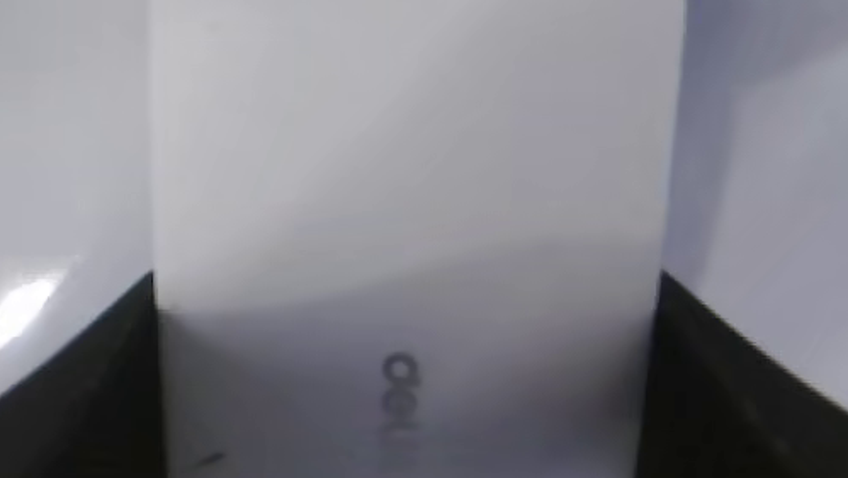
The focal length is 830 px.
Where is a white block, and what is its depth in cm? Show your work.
Location: (412, 208)
Edge pixels: (155, 223), (663, 223)
Apparent size = 663 - 155 = 508 px
Real size ≈ 6.2 cm
Depth = focal length · real size / apparent size = 830 · 6.2 / 508 = 10.1 cm
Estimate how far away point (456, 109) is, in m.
0.099
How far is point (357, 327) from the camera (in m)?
0.105
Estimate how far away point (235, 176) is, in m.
0.100
